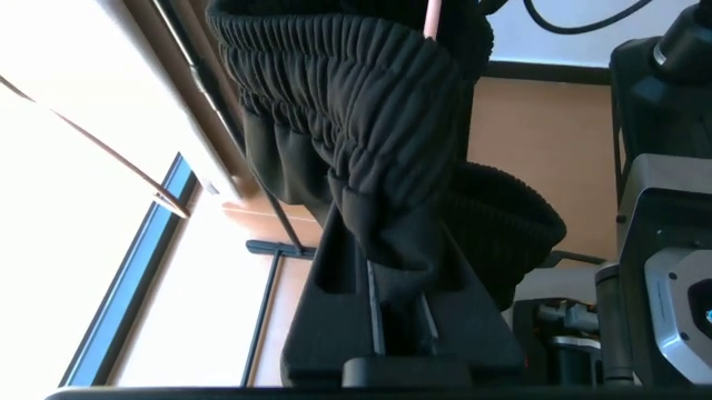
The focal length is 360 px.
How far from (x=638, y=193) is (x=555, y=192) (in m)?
0.94

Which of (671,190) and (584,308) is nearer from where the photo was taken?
(671,190)

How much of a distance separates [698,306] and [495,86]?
134.9cm

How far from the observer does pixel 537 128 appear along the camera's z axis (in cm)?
142.8

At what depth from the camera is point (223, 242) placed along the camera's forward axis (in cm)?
127.8

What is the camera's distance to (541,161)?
53.43 inches

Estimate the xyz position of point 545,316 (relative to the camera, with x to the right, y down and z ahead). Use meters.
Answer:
(0.485, 0.291, 0.905)

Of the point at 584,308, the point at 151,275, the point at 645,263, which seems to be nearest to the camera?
the point at 645,263

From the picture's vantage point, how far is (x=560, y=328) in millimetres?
902

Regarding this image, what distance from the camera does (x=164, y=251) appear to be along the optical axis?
4.203ft

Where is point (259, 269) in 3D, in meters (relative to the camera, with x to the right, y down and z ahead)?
(-0.311, 0.230, 1.210)

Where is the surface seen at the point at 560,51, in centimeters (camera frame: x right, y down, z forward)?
(79.9, -57.7, 138.5)

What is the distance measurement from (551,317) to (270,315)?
79.6 centimetres

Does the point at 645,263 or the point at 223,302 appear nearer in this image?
the point at 645,263

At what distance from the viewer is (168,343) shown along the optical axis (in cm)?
111.3

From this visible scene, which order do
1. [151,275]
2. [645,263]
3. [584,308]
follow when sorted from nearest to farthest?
[645,263]
[584,308]
[151,275]

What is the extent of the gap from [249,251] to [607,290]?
40.87 inches

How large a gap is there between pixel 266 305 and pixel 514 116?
3.926ft

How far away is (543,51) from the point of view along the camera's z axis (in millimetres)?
1408

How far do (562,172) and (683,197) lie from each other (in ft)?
3.24

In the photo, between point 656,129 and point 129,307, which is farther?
point 129,307

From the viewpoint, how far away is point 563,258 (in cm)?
98.5

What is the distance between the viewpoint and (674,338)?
0.36 meters
